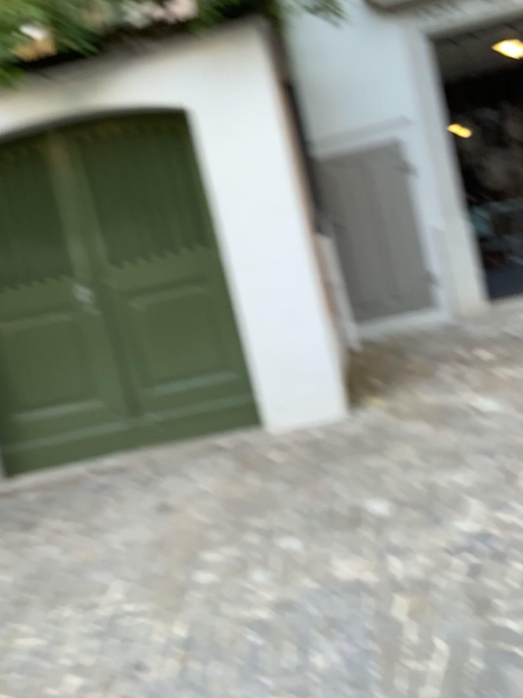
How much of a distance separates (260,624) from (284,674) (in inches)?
10.1

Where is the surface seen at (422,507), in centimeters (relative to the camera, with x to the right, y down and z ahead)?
(58, 57, 279)

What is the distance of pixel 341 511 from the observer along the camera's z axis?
2.94 meters

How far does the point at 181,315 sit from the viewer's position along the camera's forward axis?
431cm

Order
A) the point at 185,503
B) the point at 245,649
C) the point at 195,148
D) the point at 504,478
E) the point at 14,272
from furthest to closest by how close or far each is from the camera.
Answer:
1. the point at 14,272
2. the point at 195,148
3. the point at 185,503
4. the point at 504,478
5. the point at 245,649

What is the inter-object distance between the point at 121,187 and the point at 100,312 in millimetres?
708

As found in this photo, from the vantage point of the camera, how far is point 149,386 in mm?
4392

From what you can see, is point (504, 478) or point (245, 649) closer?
point (245, 649)

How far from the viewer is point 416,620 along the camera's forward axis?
2.22m

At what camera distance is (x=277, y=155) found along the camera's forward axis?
3.93 m

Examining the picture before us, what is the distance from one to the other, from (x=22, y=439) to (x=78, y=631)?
2.07m

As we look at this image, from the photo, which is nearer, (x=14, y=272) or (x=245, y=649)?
(x=245, y=649)

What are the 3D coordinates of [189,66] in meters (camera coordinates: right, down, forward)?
(-0.37, -1.45, 3.89)

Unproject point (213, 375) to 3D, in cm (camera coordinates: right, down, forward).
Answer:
(-27, 15, 434)

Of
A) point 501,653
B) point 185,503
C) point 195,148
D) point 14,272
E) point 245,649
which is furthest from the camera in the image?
point 14,272

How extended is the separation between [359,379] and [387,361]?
298 mm

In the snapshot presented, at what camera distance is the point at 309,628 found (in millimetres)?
2308

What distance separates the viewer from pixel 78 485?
398 cm

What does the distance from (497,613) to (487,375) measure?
74.8 inches

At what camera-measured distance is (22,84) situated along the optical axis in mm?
3945

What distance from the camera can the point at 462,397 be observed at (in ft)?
12.1

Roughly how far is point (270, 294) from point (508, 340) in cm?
141

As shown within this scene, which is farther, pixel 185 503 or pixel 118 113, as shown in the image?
pixel 118 113
